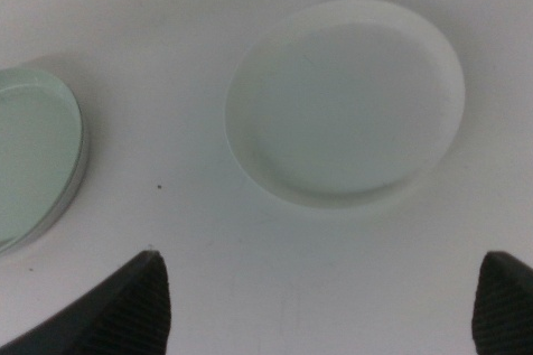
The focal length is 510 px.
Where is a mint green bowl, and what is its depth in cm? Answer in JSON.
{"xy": [2, 167], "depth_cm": 45.9}
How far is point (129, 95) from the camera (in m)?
0.470
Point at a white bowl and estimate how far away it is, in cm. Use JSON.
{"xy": [344, 100], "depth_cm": 40.5}
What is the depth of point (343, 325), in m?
0.348
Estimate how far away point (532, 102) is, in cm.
37.7
